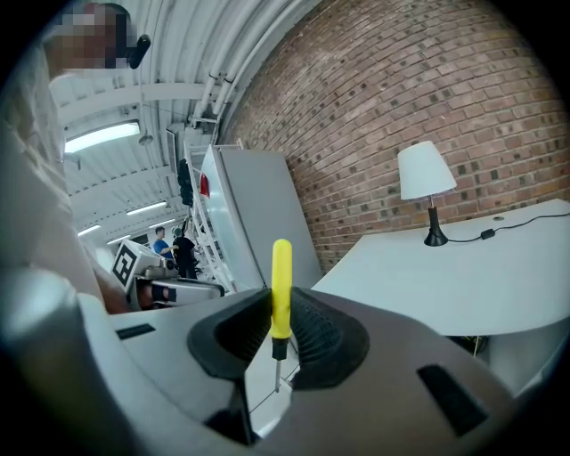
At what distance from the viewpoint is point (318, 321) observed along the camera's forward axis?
7.1 centimetres

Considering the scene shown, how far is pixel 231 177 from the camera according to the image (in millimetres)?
710

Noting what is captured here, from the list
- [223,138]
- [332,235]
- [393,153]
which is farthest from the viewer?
[223,138]

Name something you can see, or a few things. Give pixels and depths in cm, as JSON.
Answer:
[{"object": "screwdriver", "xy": [281, 285], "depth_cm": 11.1}]

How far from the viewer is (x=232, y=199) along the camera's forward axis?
2.300 ft

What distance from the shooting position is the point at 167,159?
226.6 cm

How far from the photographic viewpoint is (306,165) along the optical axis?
3.147 feet

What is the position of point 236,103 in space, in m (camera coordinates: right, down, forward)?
(-0.613, -1.599, 1.398)

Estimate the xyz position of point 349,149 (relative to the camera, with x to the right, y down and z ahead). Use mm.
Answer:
(401, -444, 699)

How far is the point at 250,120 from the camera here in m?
1.29

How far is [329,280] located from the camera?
1.522ft

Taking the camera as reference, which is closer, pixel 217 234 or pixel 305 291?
pixel 305 291

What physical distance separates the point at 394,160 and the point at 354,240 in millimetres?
547

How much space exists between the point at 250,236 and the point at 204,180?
499mm

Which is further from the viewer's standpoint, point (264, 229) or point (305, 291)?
point (264, 229)

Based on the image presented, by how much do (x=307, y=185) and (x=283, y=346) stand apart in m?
1.01

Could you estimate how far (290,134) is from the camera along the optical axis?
97.2 centimetres

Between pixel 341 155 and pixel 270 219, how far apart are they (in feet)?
1.97
